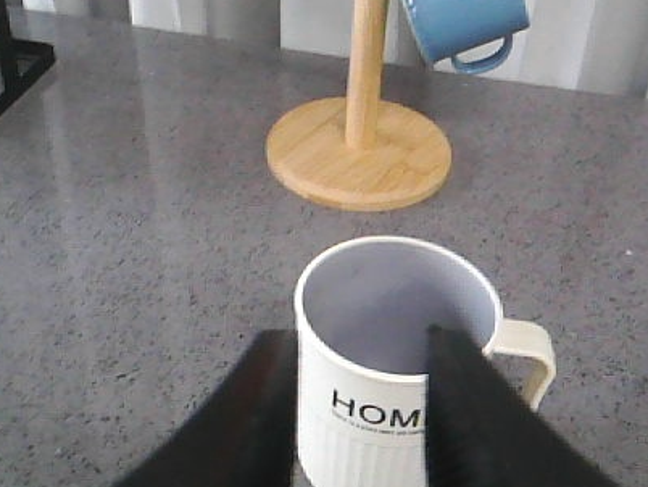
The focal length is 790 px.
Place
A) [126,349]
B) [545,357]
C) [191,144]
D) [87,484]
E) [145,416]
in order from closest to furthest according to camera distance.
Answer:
[545,357] → [87,484] → [145,416] → [126,349] → [191,144]

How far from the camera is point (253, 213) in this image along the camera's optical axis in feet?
1.664

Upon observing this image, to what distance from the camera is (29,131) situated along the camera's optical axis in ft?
1.846

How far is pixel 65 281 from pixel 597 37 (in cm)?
44.7

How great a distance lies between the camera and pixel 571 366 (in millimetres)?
423

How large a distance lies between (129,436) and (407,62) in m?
0.418

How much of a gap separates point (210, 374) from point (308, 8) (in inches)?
14.70

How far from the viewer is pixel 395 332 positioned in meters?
0.375

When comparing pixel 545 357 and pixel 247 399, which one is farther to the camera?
pixel 545 357

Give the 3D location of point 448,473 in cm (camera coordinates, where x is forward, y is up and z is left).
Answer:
(10.3, -2.9, -1.6)

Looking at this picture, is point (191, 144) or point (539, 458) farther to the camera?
point (191, 144)

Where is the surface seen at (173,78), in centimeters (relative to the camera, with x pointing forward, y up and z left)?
(63.1, 13.1, 12.0)

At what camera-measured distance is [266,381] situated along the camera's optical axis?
0.097 m

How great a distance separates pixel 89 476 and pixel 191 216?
183 mm

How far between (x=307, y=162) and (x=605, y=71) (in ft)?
0.941

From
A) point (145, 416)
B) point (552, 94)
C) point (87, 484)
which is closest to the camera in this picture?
point (87, 484)

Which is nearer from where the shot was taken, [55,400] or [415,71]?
[55,400]

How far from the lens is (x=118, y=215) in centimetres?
50.0

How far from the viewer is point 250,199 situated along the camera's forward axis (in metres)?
0.518

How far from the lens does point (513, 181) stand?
1.794 feet

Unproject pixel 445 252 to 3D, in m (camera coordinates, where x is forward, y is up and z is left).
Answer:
(0.341, -0.004, -0.053)

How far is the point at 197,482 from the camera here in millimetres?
76

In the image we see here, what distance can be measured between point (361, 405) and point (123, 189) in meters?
0.280
